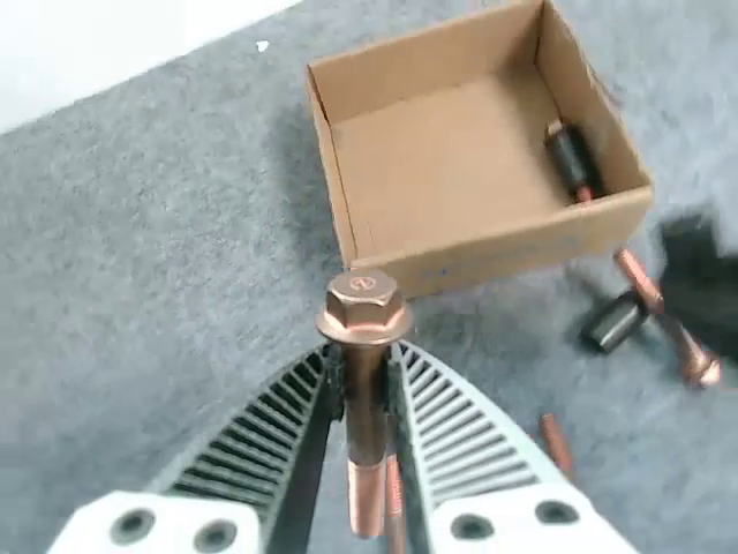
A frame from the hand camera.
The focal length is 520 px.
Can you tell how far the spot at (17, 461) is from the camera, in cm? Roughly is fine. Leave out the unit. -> 30
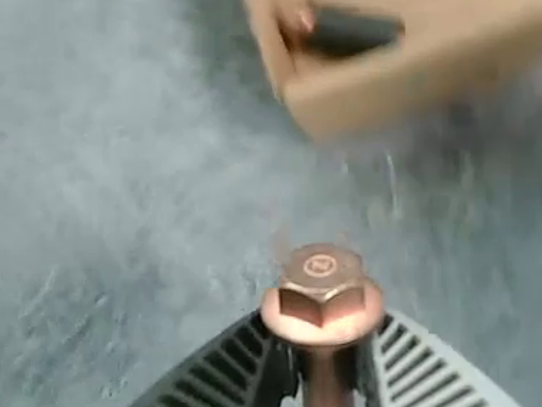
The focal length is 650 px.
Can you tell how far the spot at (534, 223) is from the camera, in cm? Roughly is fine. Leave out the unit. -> 23
